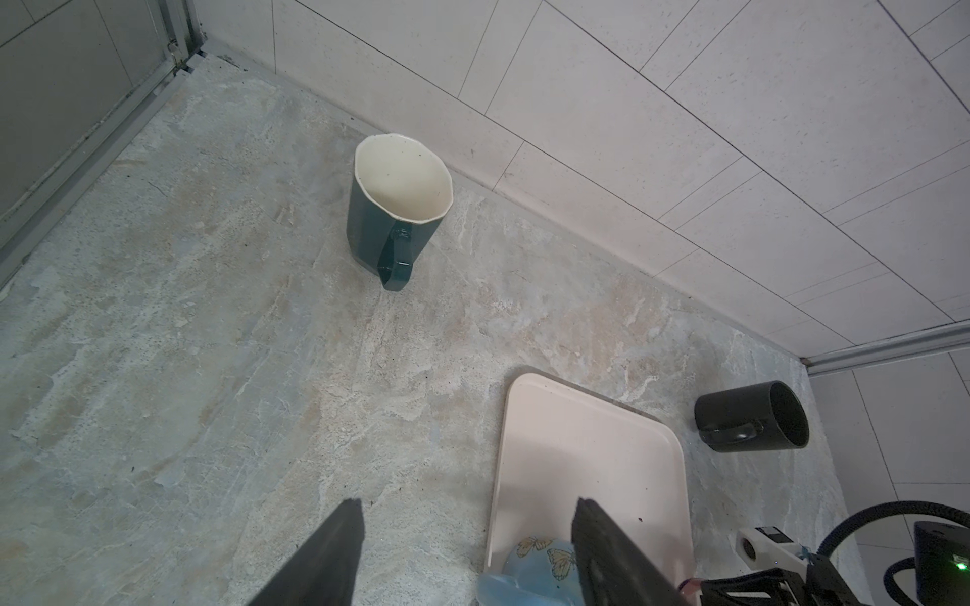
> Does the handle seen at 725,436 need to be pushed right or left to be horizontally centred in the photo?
left
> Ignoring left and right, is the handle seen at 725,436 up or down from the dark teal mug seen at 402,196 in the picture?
down
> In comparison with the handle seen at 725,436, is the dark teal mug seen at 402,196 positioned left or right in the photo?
left
